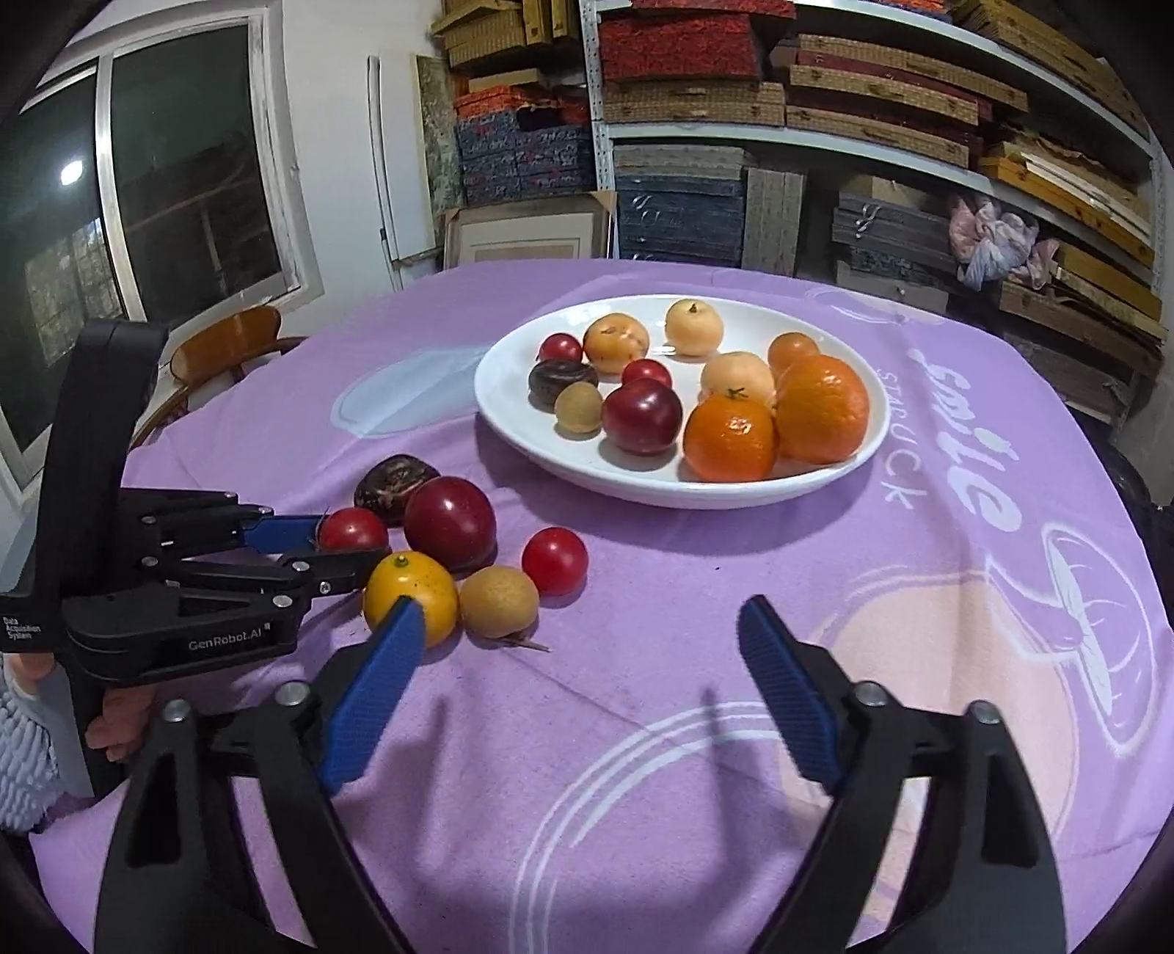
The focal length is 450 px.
- Seen from the camera, which is farther off, the plate or the small tan round fruit @ (x=499, y=597)?
- The plate, by depth.
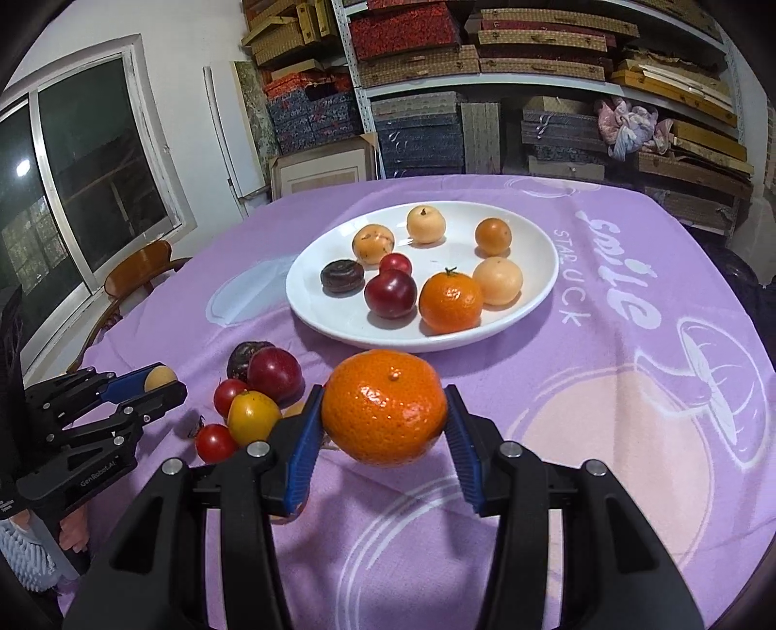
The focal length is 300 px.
- Seen from the camera, which is farther off, the pale round fruit @ (x=499, y=278) or the white plate?
- The white plate, by depth.
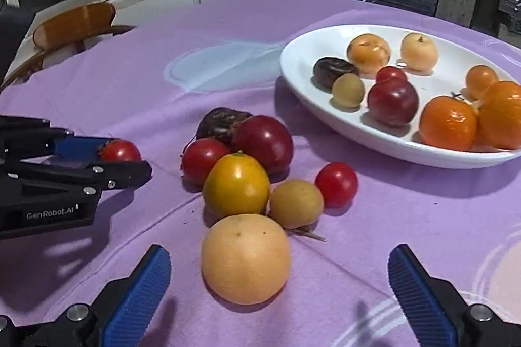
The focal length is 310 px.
- Seen from the camera, which is farther off, the white plate or the pale round fruit @ (x=245, y=250)?
- The white plate, by depth.
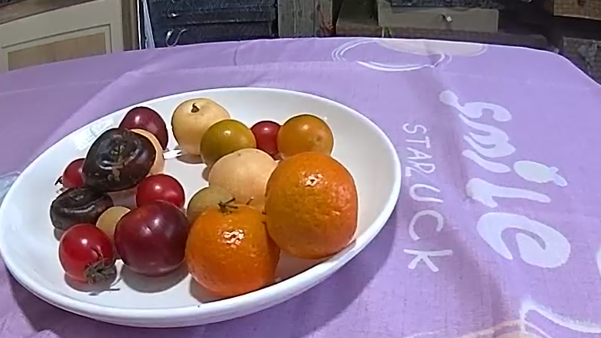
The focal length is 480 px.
- Seen from the camera, which is farther off, the yellow-orange round fruit @ (x=311, y=191) or the cherry tomato @ (x=88, y=257)?
- The cherry tomato, by depth.
